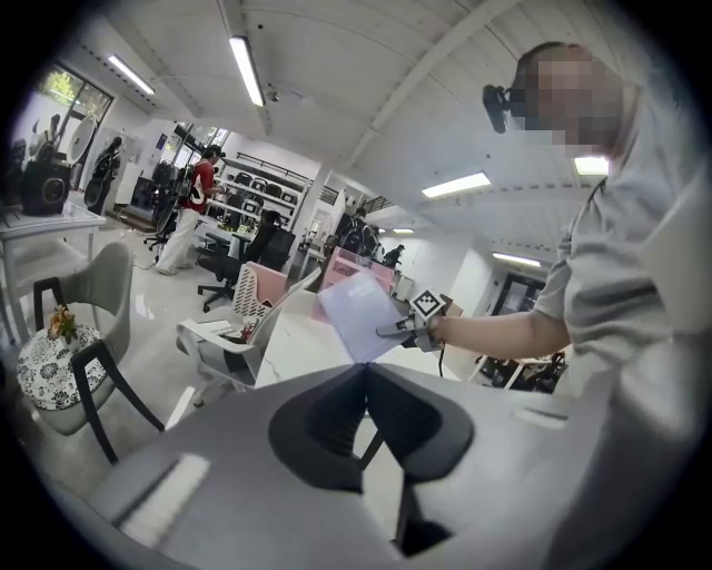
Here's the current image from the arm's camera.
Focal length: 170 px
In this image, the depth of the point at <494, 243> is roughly 148.2 in.
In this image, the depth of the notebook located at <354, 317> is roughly 19.1 in.
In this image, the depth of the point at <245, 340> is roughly 25.6 in.
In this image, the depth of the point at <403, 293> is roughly 208.7 in.
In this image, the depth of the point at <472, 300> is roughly 173.7 in.
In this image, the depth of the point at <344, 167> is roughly 128.4 in.
